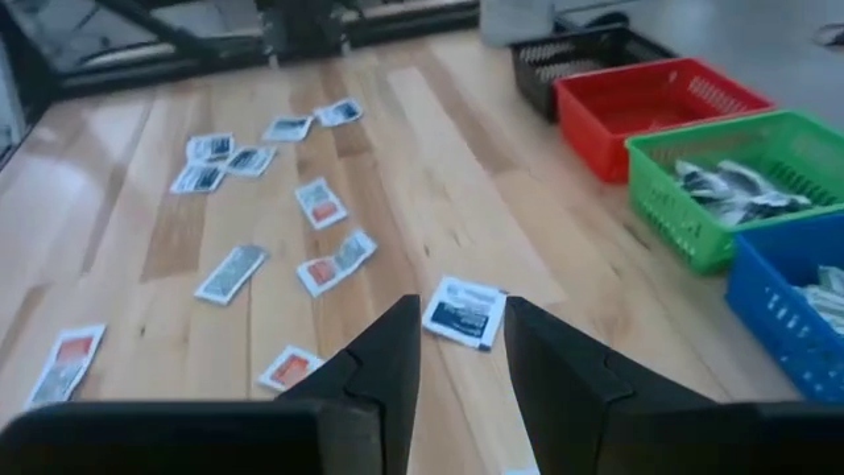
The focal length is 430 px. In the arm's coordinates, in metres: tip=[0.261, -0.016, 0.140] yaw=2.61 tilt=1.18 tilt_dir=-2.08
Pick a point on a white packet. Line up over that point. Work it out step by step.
White packet: at (464, 312)
Spot straight below the gripper: below the picture
Error right in the picture ≈ 0.010 m
Error up in the picture ≈ 0.116 m
Picture right, in the arm's axes = (cos(yaw), sin(yaw)) = (cos(2.61), sin(2.61)) = (-0.862, 0.507)
Picture up, in the arm's axes = (-sin(yaw), cos(yaw)) = (-0.507, -0.862)
Move = error right · picture right + error up · picture up = 0.010 · (-0.862, 0.507) + 0.116 · (-0.507, -0.862) = (-0.067, -0.095) m
Goal = tip + move = (0.261, -0.016) + (-0.067, -0.095) = (0.194, -0.111) m
Length of the move = √((-0.067)² + (-0.095)²) = 0.116 m
Lined up to begin with (within 0.02 m)? 0.116 ≥ 0.02, so no
